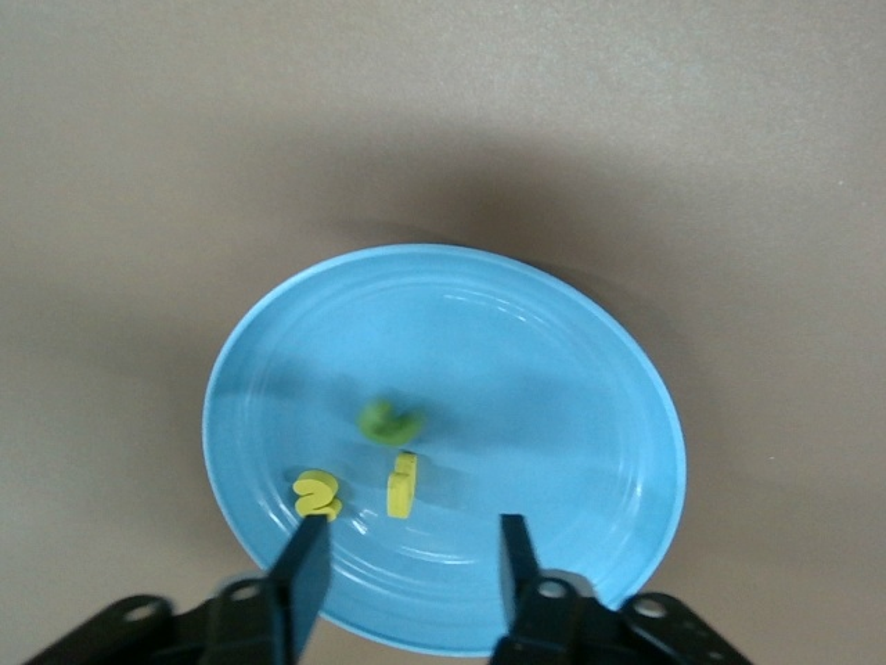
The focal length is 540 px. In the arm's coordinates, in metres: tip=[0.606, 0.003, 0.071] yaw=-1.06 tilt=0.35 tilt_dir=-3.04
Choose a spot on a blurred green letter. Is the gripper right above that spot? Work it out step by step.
Blurred green letter: pixel (388, 417)
Going straight down, the gripper lands at: (447, 416)
Error right in the picture ≈ -0.026 m
Error up in the picture ≈ -0.001 m
Picture right, in the arm's axes = (cos(yaw), sin(yaw)) = (cos(-1.06), sin(-1.06)) = (0.489, -0.872)
Picture up, in the arm's axes = (-sin(yaw), cos(yaw)) = (0.872, 0.489)
Move = error right × picture right + error up × picture up = -0.026 × (0.489, -0.872) + (-0.001) × (0.872, 0.489) = (-0.014, 0.022) m
Target = tip + move = (0.606, 0.003) + (-0.014, 0.022) = (0.592, 0.025) m
Distance to move = √((-0.014)² + 0.022²) = 0.026 m
Lined up (within 0.02 m)? 0.026 ≥ 0.02, so no
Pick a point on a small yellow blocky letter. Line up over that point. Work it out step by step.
Small yellow blocky letter: pixel (403, 486)
Going straight down, the gripper lands at: (447, 416)
Error right in the picture ≈ -0.017 m
Error up in the picture ≈ -0.026 m
Picture right, in the arm's axes = (cos(yaw), sin(yaw)) = (cos(-1.06), sin(-1.06)) = (0.489, -0.872)
Picture up, in the arm's axes = (-sin(yaw), cos(yaw)) = (0.872, 0.489)
Move = error right × picture right + error up × picture up = -0.017 × (0.489, -0.872) + (-0.026) × (0.872, 0.489) = (-0.031, 0.002) m
Target = tip + move = (0.606, 0.003) + (-0.031, 0.002) = (0.575, 0.005) m
Distance to move = √((-0.031)² + 0.002²) = 0.031 m
Lined up to begin with (within 0.02 m)? 0.031 ≥ 0.02, so no
